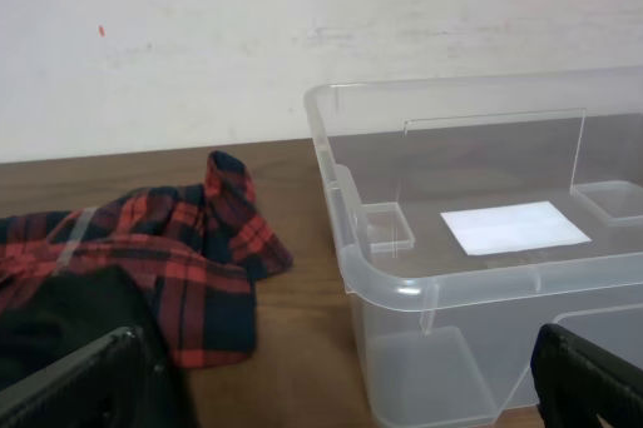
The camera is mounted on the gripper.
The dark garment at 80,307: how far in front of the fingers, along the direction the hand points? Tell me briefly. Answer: About 12.6 cm along the axis.
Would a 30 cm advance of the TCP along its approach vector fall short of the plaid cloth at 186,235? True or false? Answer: False.
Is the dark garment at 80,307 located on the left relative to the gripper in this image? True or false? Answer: True.
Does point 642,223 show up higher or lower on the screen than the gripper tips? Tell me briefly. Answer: Point 642,223 is higher in the image.
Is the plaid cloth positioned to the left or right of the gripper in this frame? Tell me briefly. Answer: It's left for the plaid cloth.
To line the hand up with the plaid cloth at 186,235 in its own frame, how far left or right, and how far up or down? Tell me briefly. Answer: You'd move 11.9 cm to the left and 9.9 cm down.
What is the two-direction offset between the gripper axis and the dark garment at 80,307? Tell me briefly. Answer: Go 15.5 cm to the left and 9.6 cm down.
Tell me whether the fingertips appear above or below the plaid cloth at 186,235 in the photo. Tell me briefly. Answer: In the photo, the fingertips are below the plaid cloth at 186,235.
